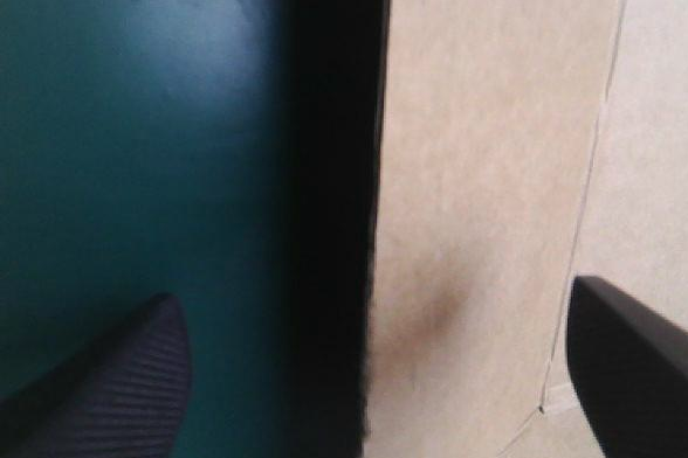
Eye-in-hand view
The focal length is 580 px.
(1) Does the teal-green cover located at x=142, y=99 appear somewhere other than left of the photo's centre?
Solution: No
(2) To centre the box located at x=492, y=158 in a zoomed-in view, which direction should the view window pan, right or left?
Solution: Right
